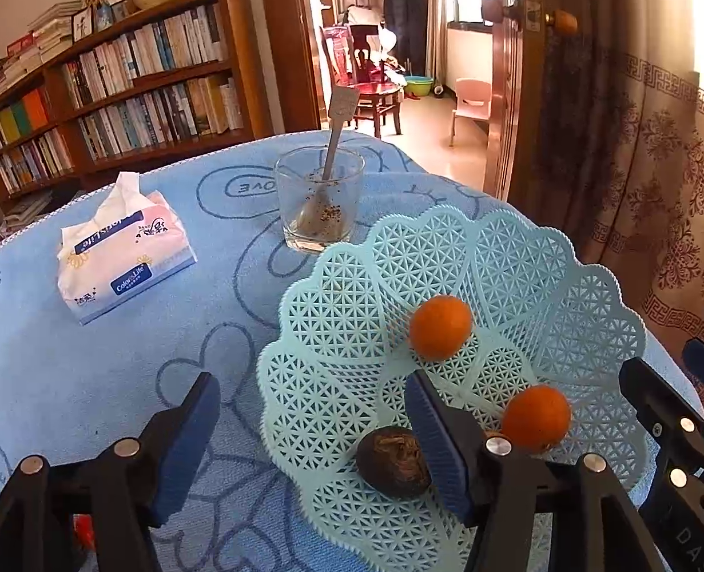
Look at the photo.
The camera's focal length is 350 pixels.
Q1. How far is the dark brown round fruit at (393, 462) from me, looking through this camera? Tell me briefly.
A1. 15.1cm, roughly.

Q2. Give me the depth of the tissue pack at (124, 252). Tell me briefly.
A2. That's 24.8cm.

Q3. Between the pale green lattice basket at (562, 275) and the spoon at (319, 201), which is nearer the lens? Tell me briefly.
A3. The closer one is the pale green lattice basket.

Q4. Point (381, 111) vs point (70, 432), which is nearer the lens? Tell me briefly.
A4. Point (70, 432).

Q5. depth from camera for point (112, 117)
Tell me briefly.
A5. It's about 101.8cm away.

Q6. Is point (158, 225) in excess of 10cm from the lens?
A6. Yep

Q7. From this vantage point, how far off is point (277, 432)? Tell me briefly.
A7. The camera is 14.8cm from point (277, 432).

